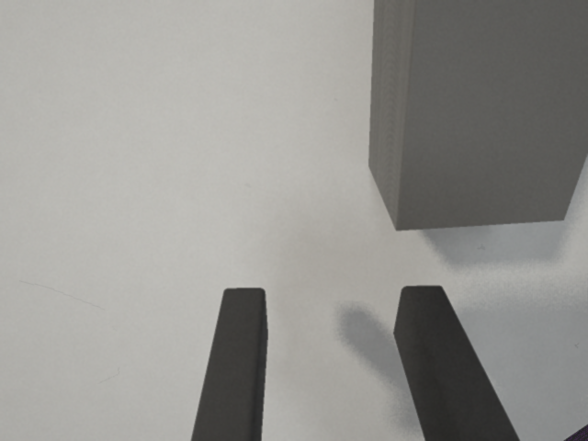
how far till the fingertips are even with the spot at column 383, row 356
Approximately 4.1 centimetres
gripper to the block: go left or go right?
Right
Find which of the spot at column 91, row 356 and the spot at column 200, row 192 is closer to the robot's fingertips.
The spot at column 200, row 192
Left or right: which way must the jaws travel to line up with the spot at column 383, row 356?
Right
